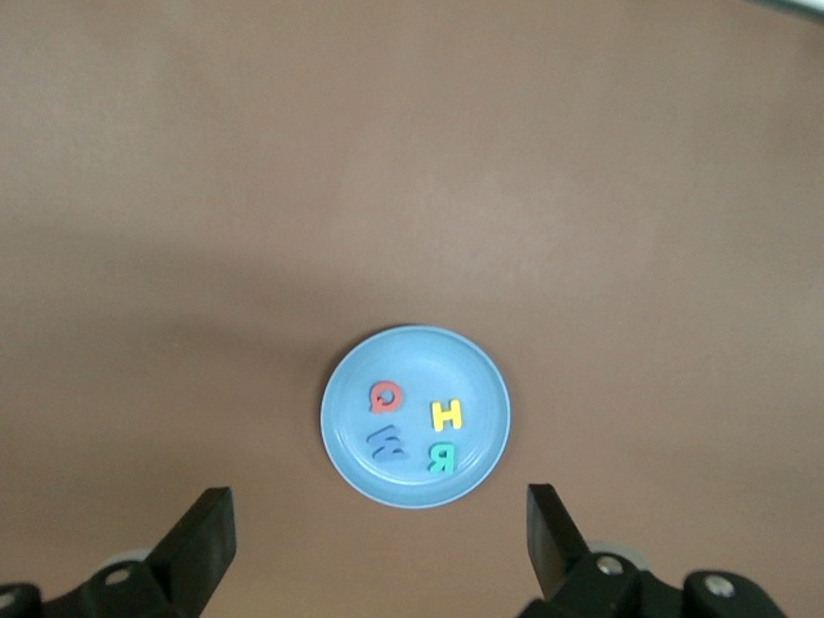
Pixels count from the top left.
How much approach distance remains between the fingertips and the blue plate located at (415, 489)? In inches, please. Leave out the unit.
14.0
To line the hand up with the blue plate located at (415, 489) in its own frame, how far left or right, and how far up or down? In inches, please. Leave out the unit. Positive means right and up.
+0.6, -6.9
